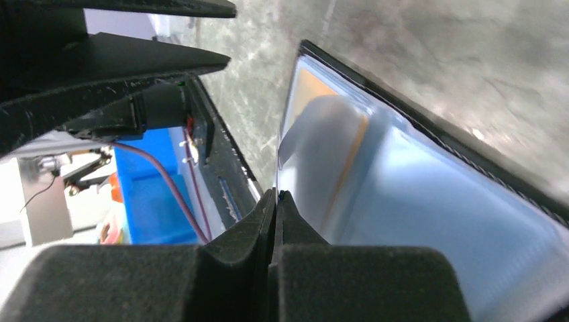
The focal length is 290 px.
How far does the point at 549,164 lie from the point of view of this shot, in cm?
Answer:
7.9 cm
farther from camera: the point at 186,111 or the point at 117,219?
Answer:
The point at 117,219
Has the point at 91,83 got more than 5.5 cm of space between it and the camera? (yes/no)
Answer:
Yes
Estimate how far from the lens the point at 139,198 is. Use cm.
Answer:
53.4 cm
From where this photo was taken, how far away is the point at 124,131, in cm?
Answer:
36.0 cm
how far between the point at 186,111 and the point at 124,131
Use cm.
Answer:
8.1 cm
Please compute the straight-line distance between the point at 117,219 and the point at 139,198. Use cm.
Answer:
253.3 cm
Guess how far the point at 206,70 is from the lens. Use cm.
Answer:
16.0 cm
